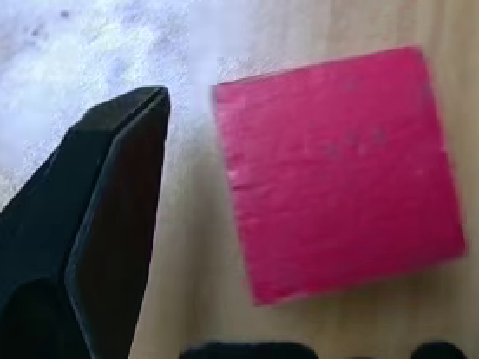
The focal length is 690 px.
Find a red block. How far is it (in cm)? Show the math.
Pixel: (339, 169)
Opposite edges: (317, 65), (362, 282)
Size in pixels = sqrt((362 - 317)^2 + (282 - 65)^2) = 222 px
Actual size ≈ 3.8 cm
Depth = focal length * actual size / size in pixels = 690 * 3.8 / 222 = 11.8 cm
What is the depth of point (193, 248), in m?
0.15
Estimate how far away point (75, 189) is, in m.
0.09
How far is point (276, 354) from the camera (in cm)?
6.3
